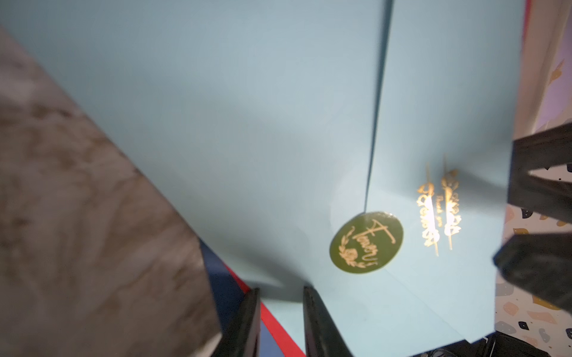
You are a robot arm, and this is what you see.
Could you estimate how far the light blue envelope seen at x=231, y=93 is from the gripper's fingertips in each direction? Please give signed x, y, z in inches, where the axes are x right, y up, z backward. -> [-0.5, 2.9, 1.7]
In inches, what are the coordinates of the green seal in a camera-aligned frame (x right, y up, z backward) whose origin is the gripper's fingertip point? -> [1.5, 1.0, 0.3]
